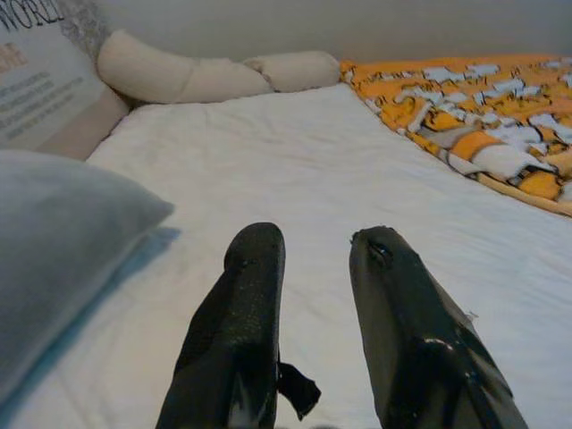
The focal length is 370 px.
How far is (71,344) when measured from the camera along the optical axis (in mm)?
343

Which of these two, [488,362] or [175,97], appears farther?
[175,97]

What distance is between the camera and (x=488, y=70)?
4.021 feet

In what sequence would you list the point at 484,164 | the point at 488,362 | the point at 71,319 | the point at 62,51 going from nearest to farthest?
1. the point at 488,362
2. the point at 71,319
3. the point at 484,164
4. the point at 62,51

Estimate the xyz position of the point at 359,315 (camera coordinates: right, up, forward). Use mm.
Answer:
(18, -25, 93)

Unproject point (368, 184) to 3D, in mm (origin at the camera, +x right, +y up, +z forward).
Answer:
(130, 55, 608)

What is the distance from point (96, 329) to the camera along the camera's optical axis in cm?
35.8

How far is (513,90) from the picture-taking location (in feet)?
3.305

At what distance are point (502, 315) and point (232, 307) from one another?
1.246 feet

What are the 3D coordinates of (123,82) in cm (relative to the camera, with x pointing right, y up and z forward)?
(-48.7, 39.4, 105.4)

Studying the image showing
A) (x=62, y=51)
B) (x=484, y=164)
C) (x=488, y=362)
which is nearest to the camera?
(x=488, y=362)

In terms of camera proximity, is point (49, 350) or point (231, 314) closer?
point (231, 314)

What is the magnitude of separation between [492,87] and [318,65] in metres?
0.526

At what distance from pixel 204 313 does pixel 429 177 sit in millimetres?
610

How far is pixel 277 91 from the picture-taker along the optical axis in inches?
46.49

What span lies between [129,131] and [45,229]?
2.107 feet

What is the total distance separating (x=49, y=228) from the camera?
0.325 m

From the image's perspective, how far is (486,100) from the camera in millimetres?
943

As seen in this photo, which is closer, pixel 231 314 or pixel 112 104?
pixel 231 314

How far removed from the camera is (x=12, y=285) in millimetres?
287

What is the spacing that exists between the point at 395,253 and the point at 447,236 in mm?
432

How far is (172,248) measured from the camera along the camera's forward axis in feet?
1.557

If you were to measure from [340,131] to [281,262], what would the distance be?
0.785 meters
